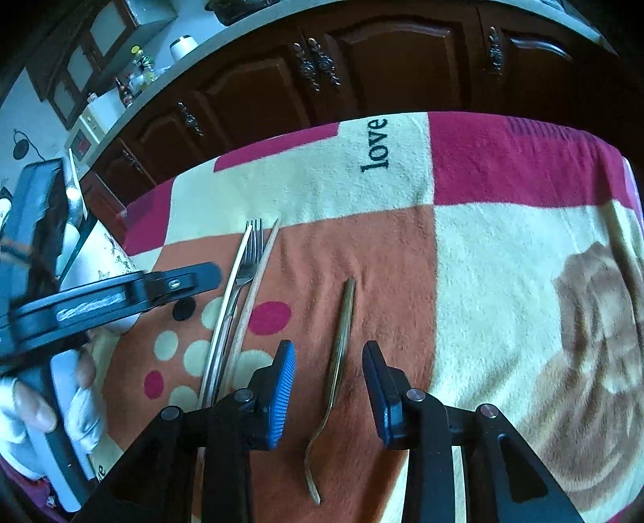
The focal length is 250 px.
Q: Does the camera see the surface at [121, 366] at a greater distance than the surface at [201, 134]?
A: No.
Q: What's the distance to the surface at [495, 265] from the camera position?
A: 14 centimeters.
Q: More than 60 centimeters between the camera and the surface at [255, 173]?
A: No.
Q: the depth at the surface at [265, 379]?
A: 9 centimeters.
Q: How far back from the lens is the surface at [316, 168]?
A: 21 centimeters.
